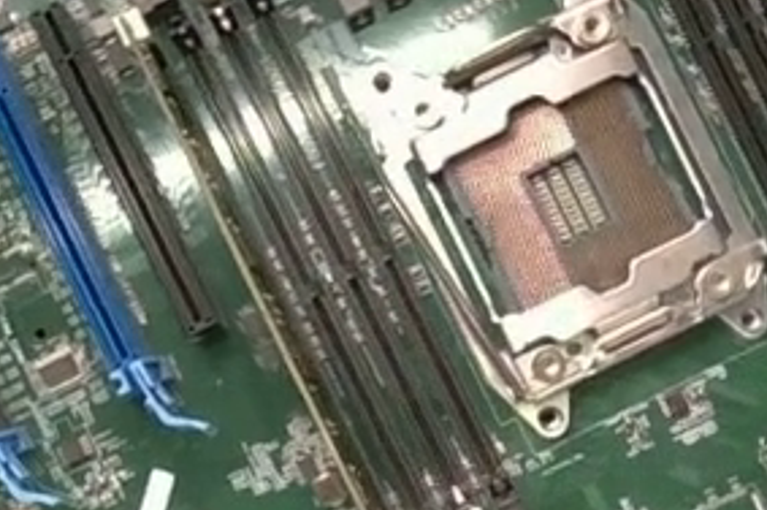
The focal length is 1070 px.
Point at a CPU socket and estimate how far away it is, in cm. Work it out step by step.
Position in the image: (556, 180)
Opposite edges: (493, 47), (644, 350)
Apparent size = √((644 - 493)² + (350 - 47)²) = 339 px
Actual size ≈ 8.4 cm
Distance from the camera = focal length × actual size / apparent size = 1070 × 8.4 / 339 = 26.5 cm
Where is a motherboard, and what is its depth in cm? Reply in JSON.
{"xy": [275, 283], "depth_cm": 26.9}
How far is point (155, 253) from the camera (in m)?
0.263
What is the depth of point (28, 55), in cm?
27.4
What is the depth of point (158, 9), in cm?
25.6
